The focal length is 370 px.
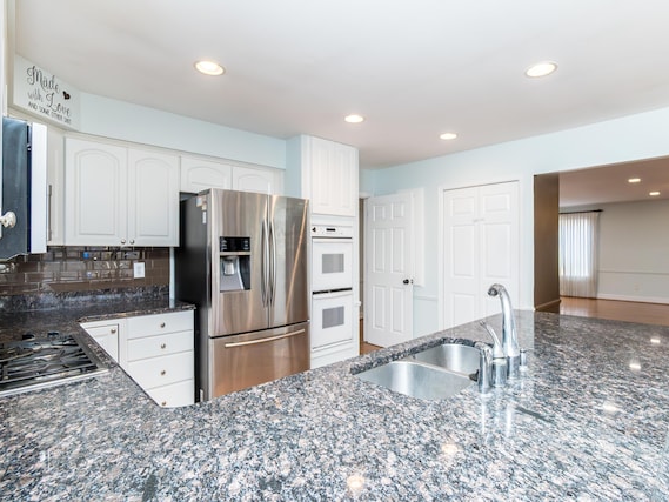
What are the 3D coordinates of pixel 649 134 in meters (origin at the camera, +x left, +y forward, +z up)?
(-2.43, 2.74, 0.90)

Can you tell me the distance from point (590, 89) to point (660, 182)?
4.91 m

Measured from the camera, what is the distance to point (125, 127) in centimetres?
274

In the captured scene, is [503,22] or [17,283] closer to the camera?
[503,22]

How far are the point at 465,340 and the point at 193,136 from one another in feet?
8.55

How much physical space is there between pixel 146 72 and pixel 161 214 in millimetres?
1030

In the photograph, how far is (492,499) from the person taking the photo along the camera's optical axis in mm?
595

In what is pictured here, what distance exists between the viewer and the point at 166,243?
2920 mm

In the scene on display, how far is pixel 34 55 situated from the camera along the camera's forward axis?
6.93 ft

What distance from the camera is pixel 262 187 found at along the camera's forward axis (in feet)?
11.5

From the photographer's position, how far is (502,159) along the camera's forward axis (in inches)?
143

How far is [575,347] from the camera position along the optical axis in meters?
1.52

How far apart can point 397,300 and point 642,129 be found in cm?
286

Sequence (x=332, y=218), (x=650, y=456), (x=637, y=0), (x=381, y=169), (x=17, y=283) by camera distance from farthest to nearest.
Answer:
(x=381, y=169) → (x=332, y=218) → (x=17, y=283) → (x=637, y=0) → (x=650, y=456)

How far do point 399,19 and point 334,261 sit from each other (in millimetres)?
2310

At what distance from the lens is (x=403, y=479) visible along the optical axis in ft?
2.13

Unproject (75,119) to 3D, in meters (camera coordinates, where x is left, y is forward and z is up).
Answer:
(1.70, 2.52, 0.87)

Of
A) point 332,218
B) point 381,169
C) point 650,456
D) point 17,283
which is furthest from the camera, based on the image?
point 381,169

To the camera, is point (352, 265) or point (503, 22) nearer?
point (503, 22)

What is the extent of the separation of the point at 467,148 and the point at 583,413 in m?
3.38

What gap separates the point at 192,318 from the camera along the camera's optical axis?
2.77 meters

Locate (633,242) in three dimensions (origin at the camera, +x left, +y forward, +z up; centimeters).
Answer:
(-684, 816, 19)
